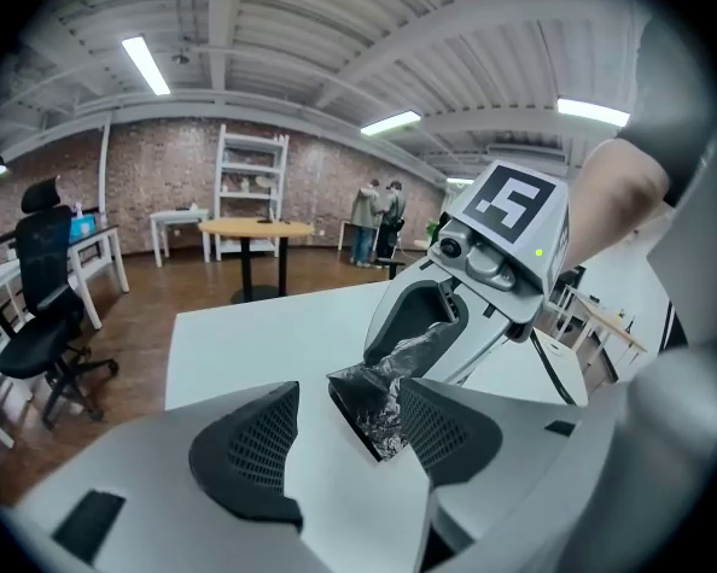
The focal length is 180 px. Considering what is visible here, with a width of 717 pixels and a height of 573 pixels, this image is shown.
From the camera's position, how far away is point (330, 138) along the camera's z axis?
10.231 feet

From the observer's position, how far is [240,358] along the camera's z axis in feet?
0.678

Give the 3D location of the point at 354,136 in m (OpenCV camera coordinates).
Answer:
(-0.056, -3.294, 3.360)

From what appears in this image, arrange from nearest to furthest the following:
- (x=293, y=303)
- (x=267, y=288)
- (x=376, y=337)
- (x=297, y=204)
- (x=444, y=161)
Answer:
(x=376, y=337) < (x=293, y=303) < (x=267, y=288) < (x=297, y=204) < (x=444, y=161)

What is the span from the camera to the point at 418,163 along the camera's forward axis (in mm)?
4511

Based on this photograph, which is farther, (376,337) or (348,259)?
(348,259)

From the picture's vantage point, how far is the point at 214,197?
2386 mm

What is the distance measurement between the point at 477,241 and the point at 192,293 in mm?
2244

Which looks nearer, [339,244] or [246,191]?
[246,191]

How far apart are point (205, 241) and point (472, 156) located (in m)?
5.499

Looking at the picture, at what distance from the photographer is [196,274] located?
1.815 meters

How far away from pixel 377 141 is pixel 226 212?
11.946ft

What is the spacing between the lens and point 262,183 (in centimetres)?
131.0

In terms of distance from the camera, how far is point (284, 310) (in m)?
0.335

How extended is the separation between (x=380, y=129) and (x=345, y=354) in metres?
3.469

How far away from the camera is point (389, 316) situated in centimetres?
16.3

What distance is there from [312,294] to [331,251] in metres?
3.711

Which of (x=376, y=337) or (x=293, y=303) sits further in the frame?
(x=293, y=303)

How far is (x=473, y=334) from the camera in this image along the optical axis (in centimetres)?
11.7

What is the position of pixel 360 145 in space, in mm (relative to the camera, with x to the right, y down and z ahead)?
(74, -3198, 3538)

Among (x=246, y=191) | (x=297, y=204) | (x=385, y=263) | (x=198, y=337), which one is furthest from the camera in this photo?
(x=297, y=204)

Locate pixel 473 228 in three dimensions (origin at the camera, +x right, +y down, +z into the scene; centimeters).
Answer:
(8.6, -4.3, 12.1)
